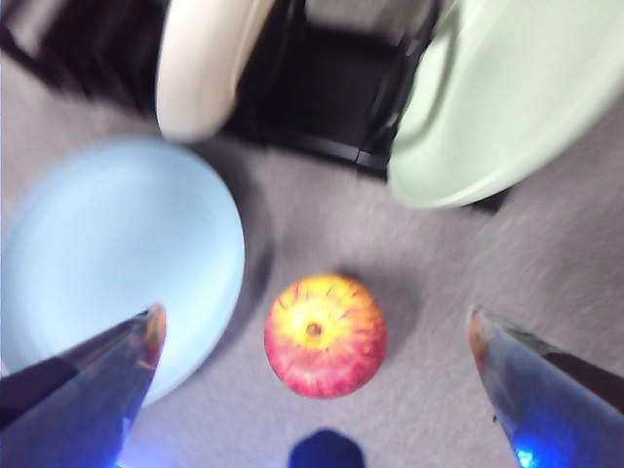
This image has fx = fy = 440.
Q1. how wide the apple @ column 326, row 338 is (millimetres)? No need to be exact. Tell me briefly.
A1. I'd put it at 68 mm.

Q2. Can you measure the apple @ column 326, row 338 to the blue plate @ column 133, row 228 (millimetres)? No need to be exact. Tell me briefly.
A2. My estimate is 194 mm.

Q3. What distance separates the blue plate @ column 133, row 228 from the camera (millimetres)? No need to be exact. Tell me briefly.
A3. Estimated at 345 mm.

